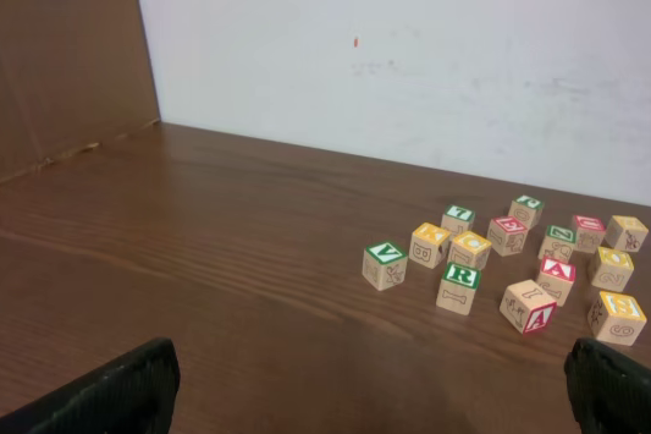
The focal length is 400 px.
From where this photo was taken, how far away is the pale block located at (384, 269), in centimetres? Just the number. 35.4
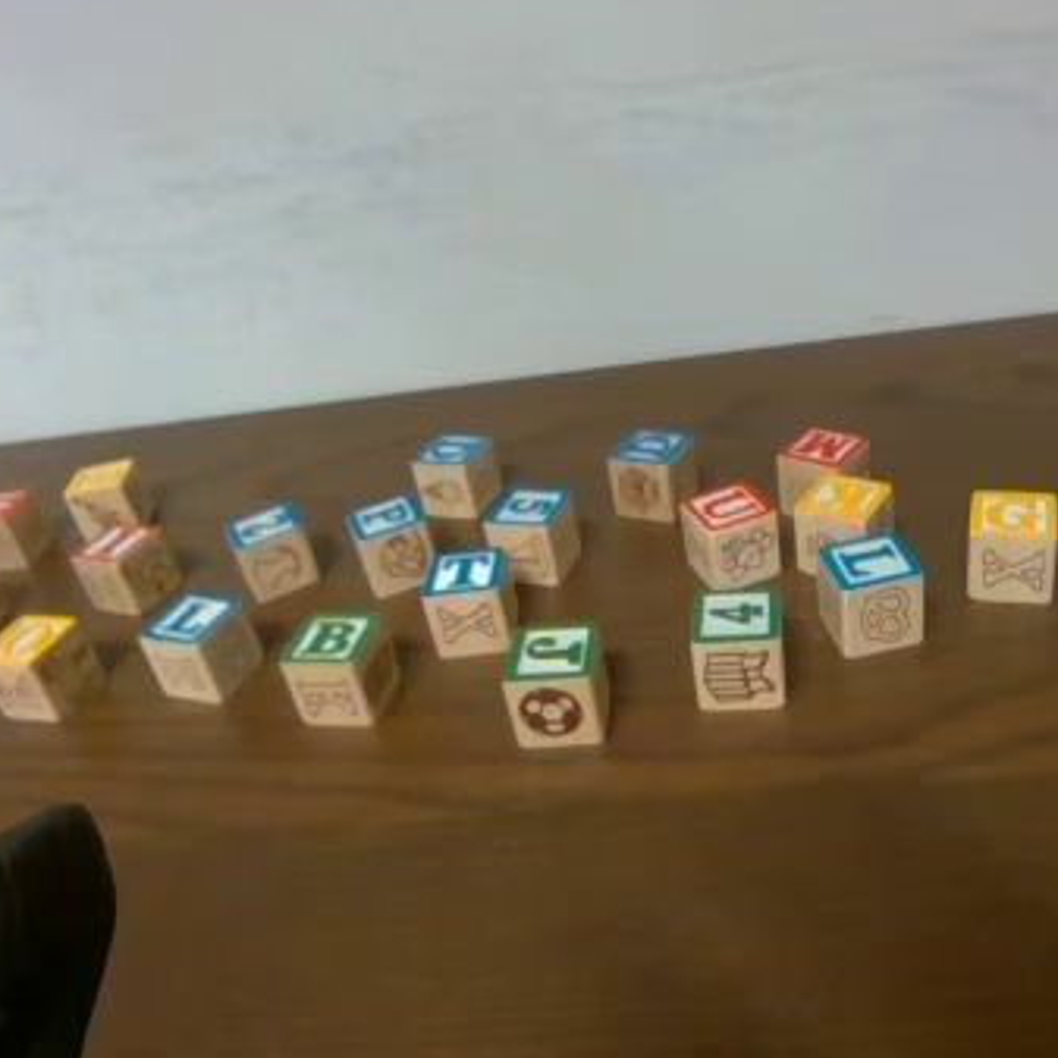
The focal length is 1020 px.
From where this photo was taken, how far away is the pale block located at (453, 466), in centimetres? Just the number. 47.2
